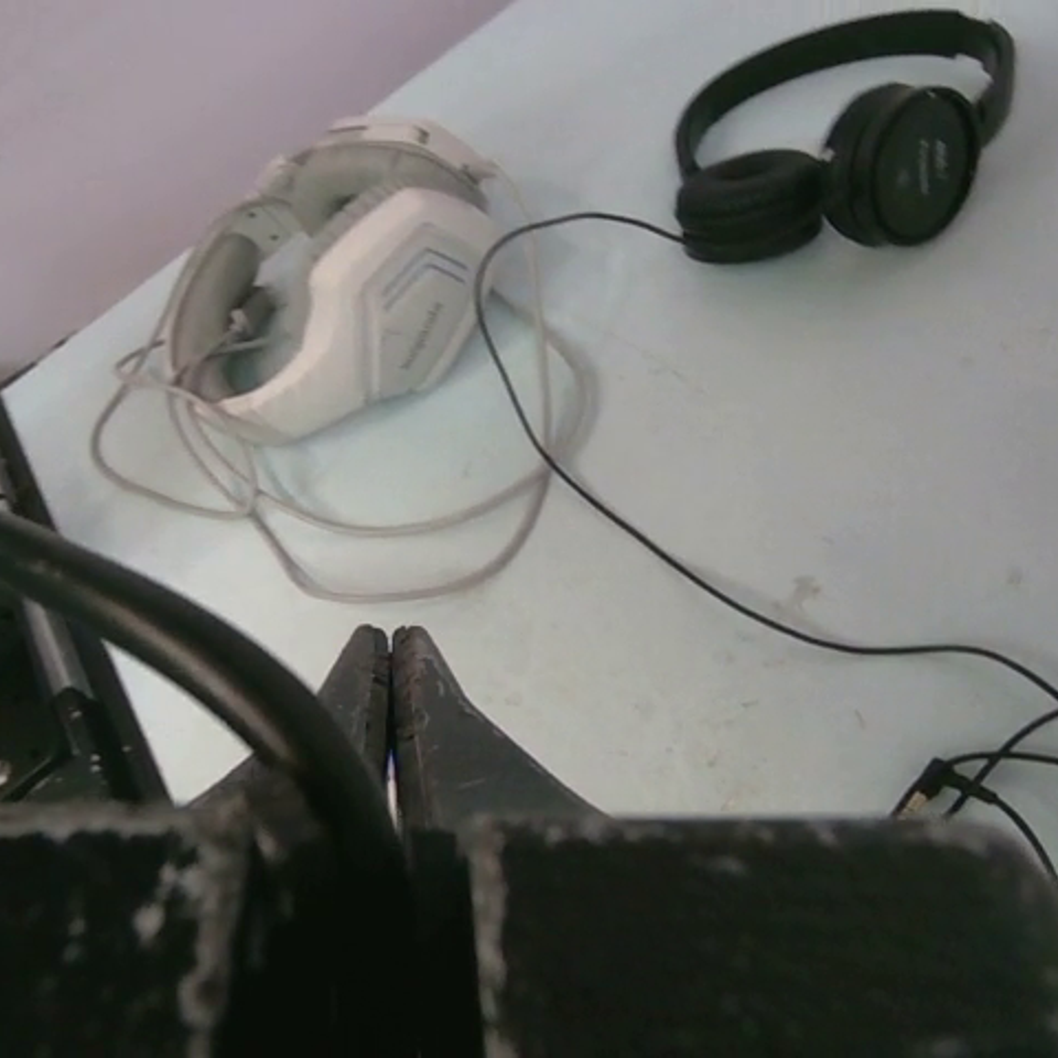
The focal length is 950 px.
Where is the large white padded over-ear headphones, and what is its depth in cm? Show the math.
Location: (311, 347)
Edge pixels: (214, 418), (473, 150)
Apparent size = √((473 - 214)² + (418 - 150)²) = 373 px
Physical size ≈ 19.7 cm
Depth = focal length · physical size / apparent size = 950 · 19.7 / 373 = 50.2 cm
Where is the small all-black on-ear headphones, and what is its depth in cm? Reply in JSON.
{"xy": [882, 186], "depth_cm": 40.7}
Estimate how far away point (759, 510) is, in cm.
39.8
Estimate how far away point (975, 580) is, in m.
0.35
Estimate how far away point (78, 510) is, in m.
0.58
